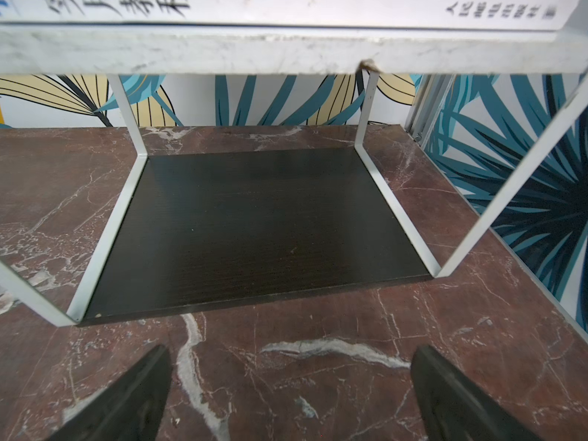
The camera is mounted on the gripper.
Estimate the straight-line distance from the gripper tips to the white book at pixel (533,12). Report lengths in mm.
162mm

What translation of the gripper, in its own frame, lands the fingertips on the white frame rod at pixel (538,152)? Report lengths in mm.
Right 133mm, up 55mm, forward 73mm

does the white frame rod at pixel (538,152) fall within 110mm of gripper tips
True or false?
False

